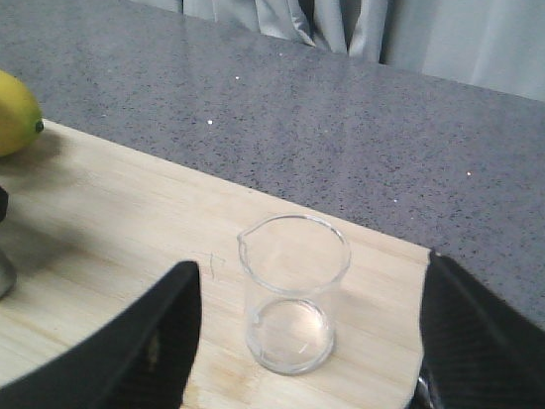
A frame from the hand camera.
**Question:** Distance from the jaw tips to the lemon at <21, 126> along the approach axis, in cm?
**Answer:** 21.9 centimetres.

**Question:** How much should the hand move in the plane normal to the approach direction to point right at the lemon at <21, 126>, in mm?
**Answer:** Left: 196 millimetres, down: 23 millimetres.

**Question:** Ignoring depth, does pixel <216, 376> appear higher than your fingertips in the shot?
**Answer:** No.

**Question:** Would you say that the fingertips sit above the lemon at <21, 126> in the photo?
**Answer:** No.

